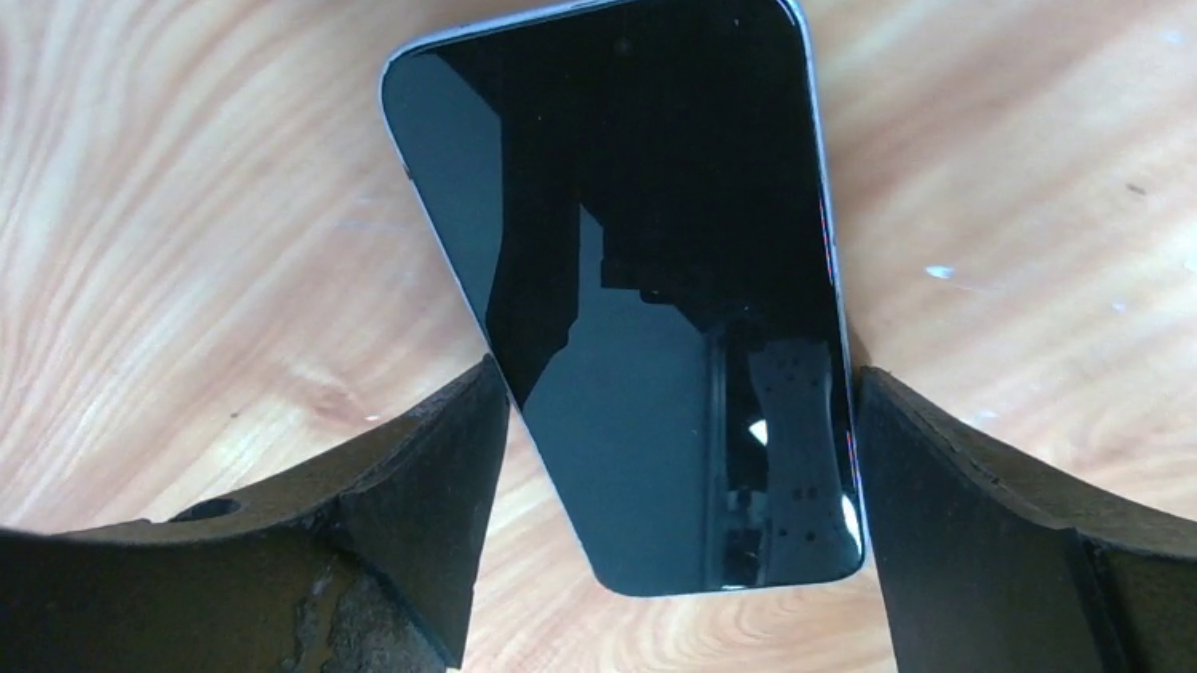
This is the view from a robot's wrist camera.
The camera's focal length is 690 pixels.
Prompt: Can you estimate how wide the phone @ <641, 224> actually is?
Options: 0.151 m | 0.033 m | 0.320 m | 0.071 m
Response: 0.071 m

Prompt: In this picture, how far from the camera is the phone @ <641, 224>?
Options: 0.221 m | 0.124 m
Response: 0.124 m

